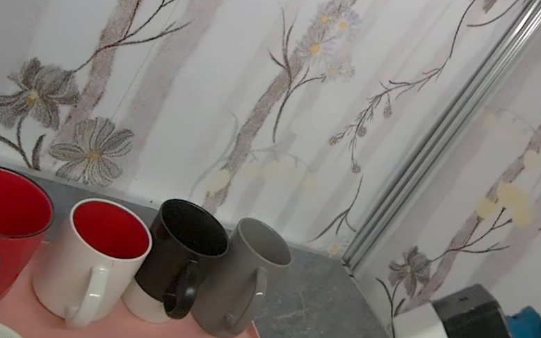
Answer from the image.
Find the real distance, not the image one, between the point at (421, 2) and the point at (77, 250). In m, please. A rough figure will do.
Somewhere around 0.65 meters.
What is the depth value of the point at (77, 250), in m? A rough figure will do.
The point at (77, 250) sits about 0.46 meters away.
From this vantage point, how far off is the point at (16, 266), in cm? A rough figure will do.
Around 43 centimeters.
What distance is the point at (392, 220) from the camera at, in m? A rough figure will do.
About 1.01 meters.
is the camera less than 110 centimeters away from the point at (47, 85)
yes
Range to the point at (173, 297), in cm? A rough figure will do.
Roughly 52 centimeters from the viewpoint.
